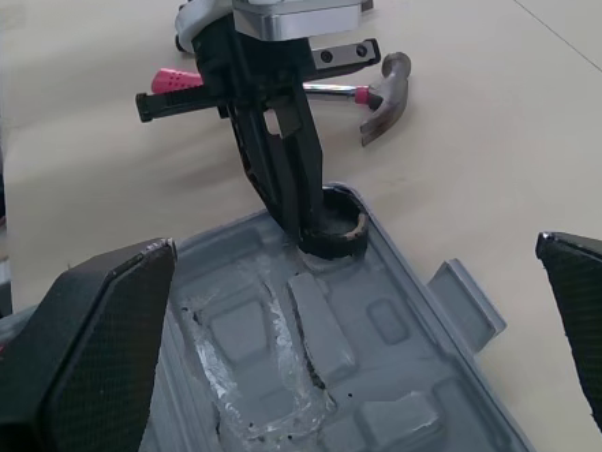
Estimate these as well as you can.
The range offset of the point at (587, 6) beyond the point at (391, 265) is 126mm.
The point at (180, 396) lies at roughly 246mm from the camera.
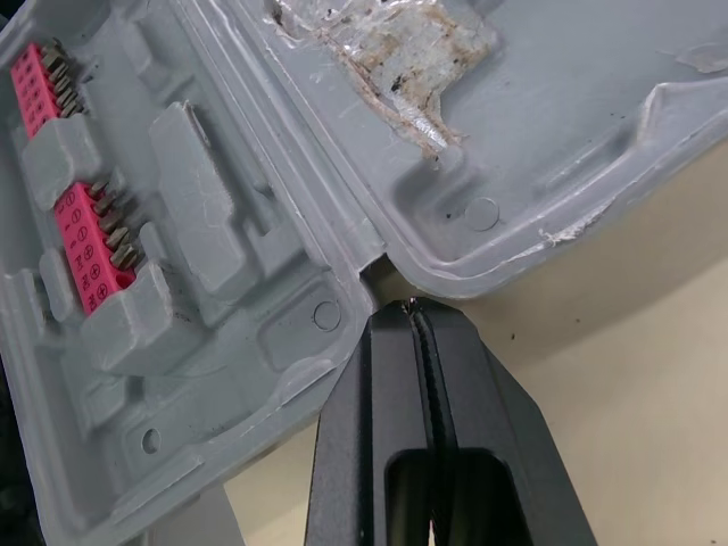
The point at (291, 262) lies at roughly 114mm from the camera.
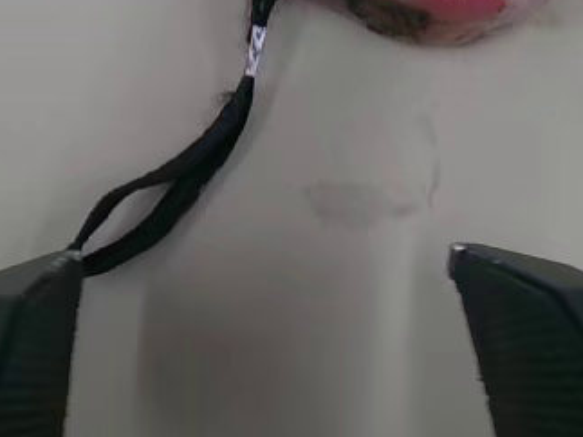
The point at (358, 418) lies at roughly 113mm from the camera.
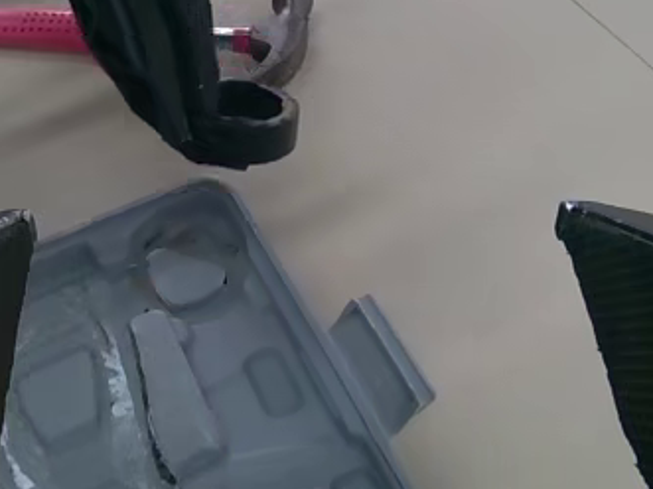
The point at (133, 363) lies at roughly 267mm from the camera.
